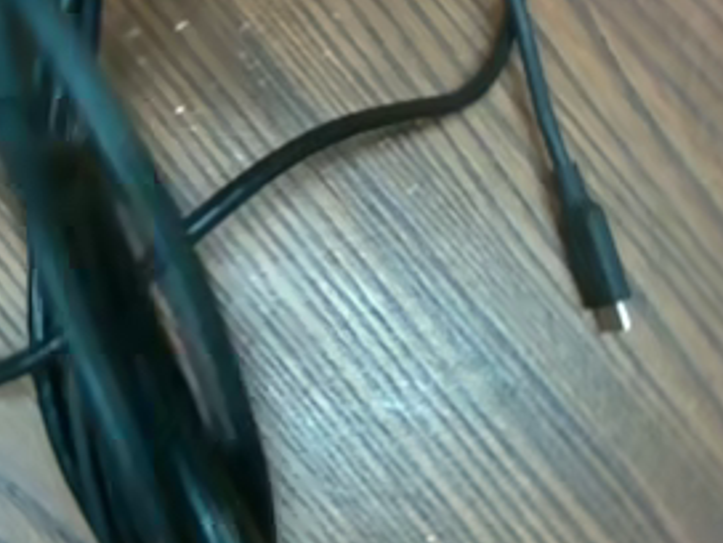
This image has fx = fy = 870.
Euclidean the silver-tipped plug at (599, 278)–the spot at (320, 153) - 7 cm
point-to-point distance the spot at (532, 536)–the spot at (314, 78) - 12 cm
the silver-tipped plug at (599, 278) depth estimate - 21 cm
Euclidean the spot at (700, 134)–the spot at (421, 408) - 10 cm
